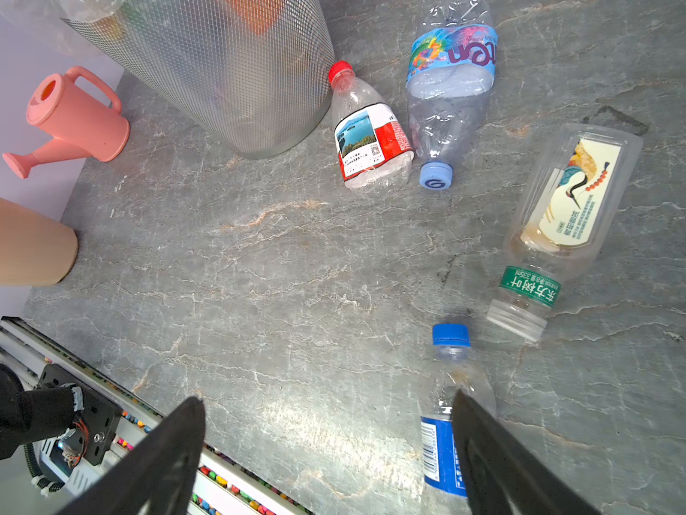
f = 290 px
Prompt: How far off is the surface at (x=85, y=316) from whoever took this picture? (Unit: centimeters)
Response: 46.3 centimetres

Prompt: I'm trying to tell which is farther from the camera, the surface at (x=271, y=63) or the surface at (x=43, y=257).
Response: the surface at (x=43, y=257)

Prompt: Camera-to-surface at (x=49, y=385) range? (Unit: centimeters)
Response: 42.8 centimetres

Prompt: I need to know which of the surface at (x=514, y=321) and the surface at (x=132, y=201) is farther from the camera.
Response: the surface at (x=132, y=201)

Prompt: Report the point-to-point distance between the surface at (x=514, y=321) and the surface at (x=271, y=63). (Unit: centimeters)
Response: 33.1 centimetres

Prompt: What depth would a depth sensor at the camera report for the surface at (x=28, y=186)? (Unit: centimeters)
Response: 52.5 centimetres

